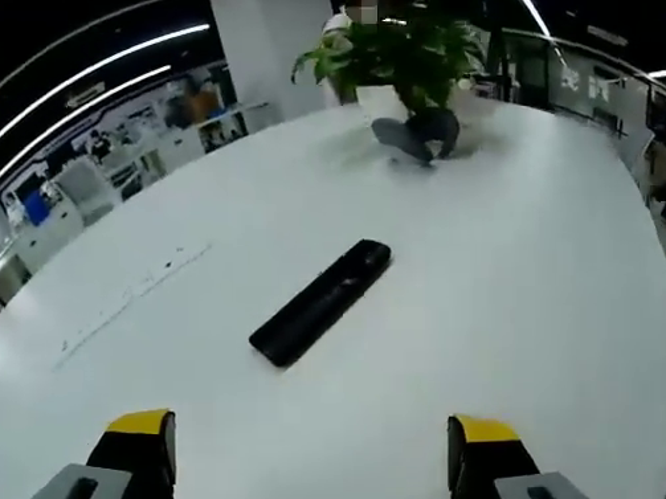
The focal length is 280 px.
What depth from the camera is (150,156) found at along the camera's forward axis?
190.7 cm

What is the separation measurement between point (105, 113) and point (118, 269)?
4865mm

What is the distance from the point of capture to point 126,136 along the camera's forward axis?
327.9 cm

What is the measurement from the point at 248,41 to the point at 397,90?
2714 mm

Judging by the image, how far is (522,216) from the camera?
0.31 meters

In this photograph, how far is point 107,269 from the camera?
1.234 ft

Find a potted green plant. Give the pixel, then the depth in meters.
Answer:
(404, 49), 0.403 meters

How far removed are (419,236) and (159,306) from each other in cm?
31.1

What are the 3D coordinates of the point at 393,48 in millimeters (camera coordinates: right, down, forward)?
(117, -370, 408)

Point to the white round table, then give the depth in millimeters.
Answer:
(513,268), 243 millimeters

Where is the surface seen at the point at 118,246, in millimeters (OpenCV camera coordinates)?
(-422, -15, 436)

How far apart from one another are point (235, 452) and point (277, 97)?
114.12 inches

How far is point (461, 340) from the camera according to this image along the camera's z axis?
194mm

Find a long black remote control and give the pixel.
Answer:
[319,302]

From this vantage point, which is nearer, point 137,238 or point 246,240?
point 246,240

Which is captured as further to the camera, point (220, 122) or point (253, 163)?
point (220, 122)

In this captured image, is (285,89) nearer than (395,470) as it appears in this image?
No

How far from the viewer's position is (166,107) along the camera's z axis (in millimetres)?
2285

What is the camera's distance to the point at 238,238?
1.182 feet

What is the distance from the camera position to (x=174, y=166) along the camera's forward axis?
2037 mm
